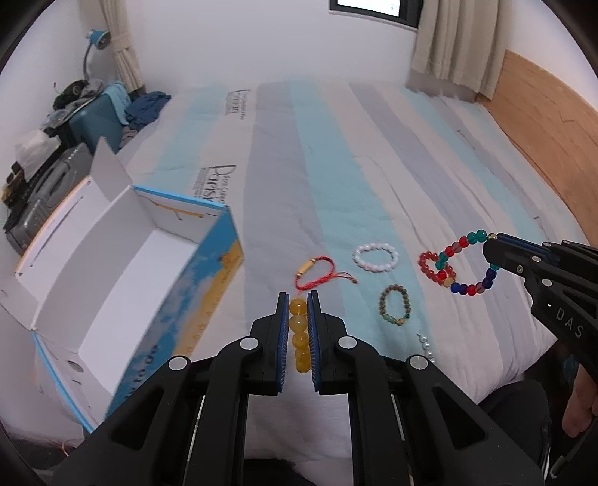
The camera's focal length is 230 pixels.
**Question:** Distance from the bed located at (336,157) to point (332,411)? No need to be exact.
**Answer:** 58 cm

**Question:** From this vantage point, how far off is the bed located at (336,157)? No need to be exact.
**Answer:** 59 cm

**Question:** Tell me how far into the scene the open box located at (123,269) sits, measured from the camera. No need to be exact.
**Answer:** 36 cm

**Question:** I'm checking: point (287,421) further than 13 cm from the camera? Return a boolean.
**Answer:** True

